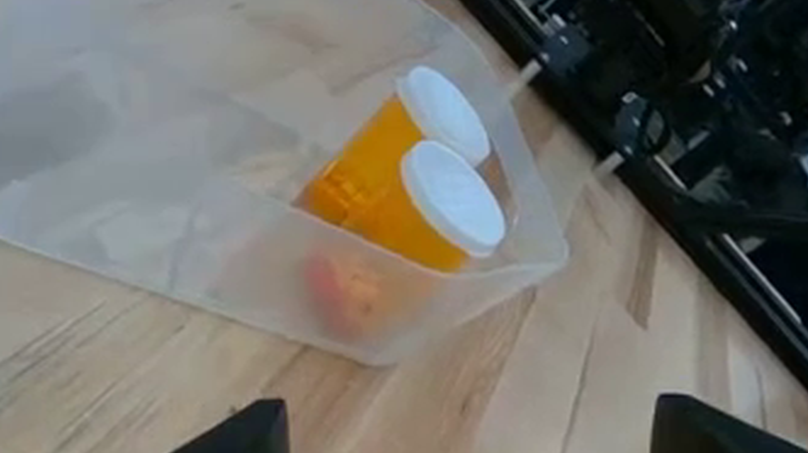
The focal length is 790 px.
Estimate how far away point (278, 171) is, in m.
0.339
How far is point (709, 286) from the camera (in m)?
0.713
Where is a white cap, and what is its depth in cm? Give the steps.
Pixel: (446, 188)
Edge pixels: (408, 154), (497, 243)
Span in the image = √((497 - 408)² + (243 - 154)²) = 126 px
Physical span ≈ 4.3 cm
Depth = focal length · physical span / span in the image = 790 · 4.3 / 126 = 27.0 cm
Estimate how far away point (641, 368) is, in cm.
49.0
